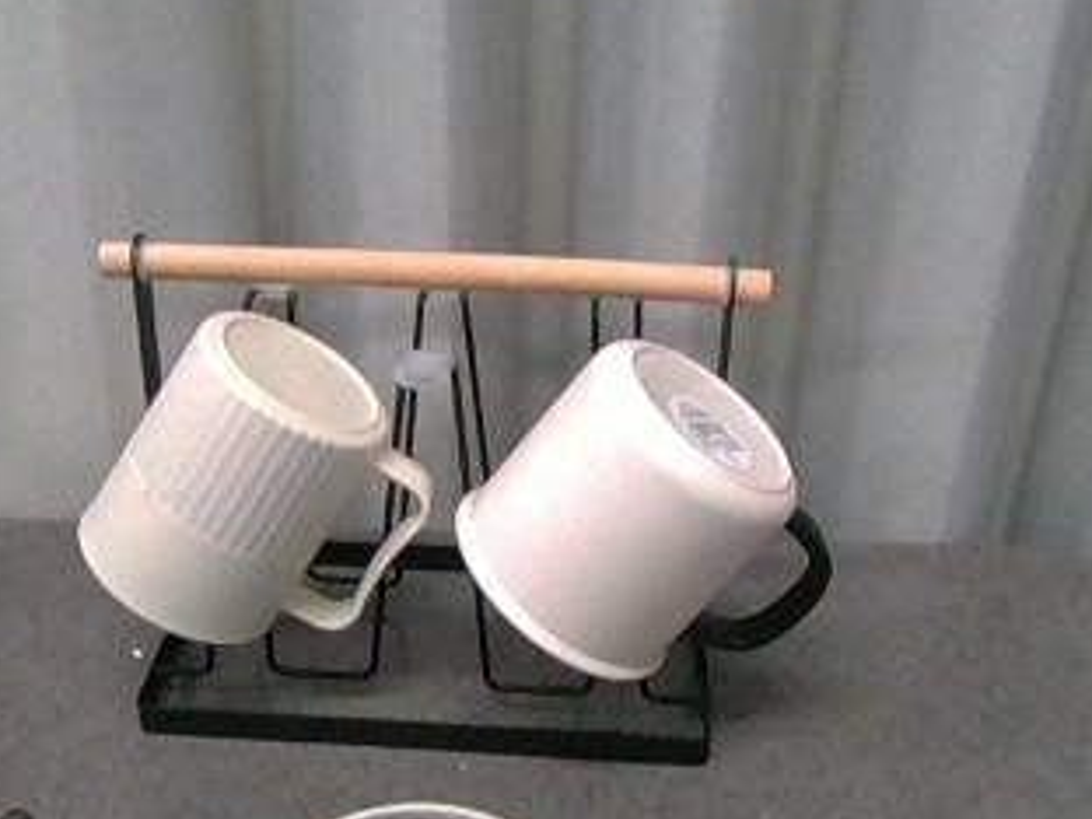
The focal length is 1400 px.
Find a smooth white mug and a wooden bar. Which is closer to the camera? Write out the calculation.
Smooth white mug: pixel (260, 432), depth ≈ 46.1 cm
Wooden bar: pixel (239, 264), depth ≈ 52.1 cm
Depths: 46.1 < 52.1
Closer to the camera: smooth white mug
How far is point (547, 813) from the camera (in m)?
0.52
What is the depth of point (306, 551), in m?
0.51
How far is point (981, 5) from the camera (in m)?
0.58
